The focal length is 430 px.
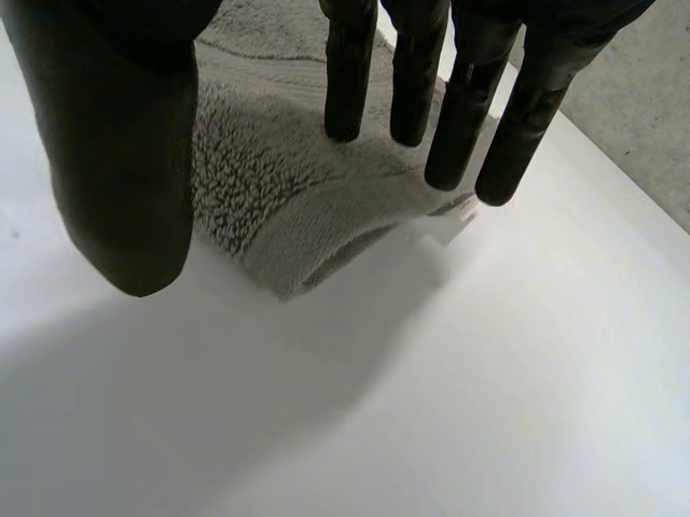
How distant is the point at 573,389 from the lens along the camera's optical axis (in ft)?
0.64

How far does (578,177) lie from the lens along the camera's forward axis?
40.4 centimetres

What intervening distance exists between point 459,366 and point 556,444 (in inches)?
2.11

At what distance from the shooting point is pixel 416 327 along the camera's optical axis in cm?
17.2

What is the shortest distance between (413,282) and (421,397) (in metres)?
0.05

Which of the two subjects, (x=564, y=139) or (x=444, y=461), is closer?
(x=444, y=461)

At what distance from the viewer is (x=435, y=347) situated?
0.562ft

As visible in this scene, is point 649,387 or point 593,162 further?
point 593,162

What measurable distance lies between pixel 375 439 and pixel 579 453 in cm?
10.0

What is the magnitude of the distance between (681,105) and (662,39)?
0.08 meters

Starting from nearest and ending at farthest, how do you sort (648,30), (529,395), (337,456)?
(337,456)
(529,395)
(648,30)

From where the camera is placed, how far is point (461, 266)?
0.20 metres

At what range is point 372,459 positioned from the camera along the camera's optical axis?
13.5 centimetres

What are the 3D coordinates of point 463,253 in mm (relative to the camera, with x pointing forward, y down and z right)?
(211, -1, 60)

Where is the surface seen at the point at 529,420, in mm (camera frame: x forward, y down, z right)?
(174, 69, 78)

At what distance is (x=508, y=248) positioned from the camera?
0.762 feet

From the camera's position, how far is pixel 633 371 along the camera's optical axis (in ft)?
0.73

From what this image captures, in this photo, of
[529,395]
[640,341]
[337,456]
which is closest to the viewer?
[337,456]

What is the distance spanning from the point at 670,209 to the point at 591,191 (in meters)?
0.20

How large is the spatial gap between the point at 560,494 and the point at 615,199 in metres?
0.35

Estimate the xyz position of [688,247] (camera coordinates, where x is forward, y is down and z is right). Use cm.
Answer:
(44.8, -0.8, 37.0)

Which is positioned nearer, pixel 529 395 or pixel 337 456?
pixel 337 456

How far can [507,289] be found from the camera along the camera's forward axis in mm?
213
